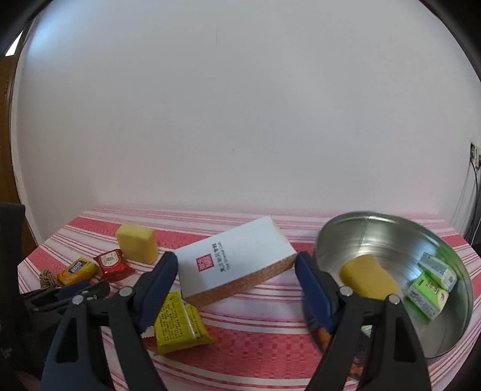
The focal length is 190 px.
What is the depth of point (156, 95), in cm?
33.1
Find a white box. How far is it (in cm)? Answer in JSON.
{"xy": [234, 258], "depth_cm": 10.9}
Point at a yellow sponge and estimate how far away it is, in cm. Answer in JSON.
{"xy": [368, 276], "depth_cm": 14.8}
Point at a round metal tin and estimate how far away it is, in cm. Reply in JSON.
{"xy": [371, 233], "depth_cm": 25.4}
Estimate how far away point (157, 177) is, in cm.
41.7
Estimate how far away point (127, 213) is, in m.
0.446
